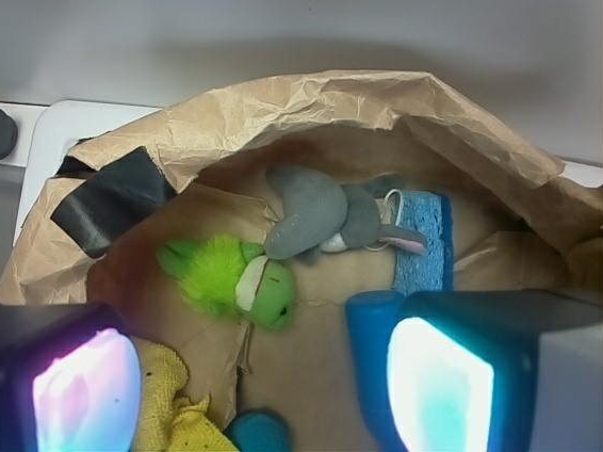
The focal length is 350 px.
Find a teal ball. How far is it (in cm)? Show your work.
Location: (258, 434)
Opposite edges: (226, 430), (289, 430)
Span in pixels = 289 - 226 = 63 px
Real span ~ 3.4 cm
Distance from the camera = focal length * real span / span in pixels = 350 * 3.4 / 63 = 18.9 cm
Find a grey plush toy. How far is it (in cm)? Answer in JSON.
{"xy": [322, 215], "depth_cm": 16.7}
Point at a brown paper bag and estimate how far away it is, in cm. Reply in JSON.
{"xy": [352, 100], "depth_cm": 12.6}
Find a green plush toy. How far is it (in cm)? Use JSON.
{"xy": [240, 279], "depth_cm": 17.7}
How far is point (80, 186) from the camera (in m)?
0.116
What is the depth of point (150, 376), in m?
0.189
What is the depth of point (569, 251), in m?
0.134
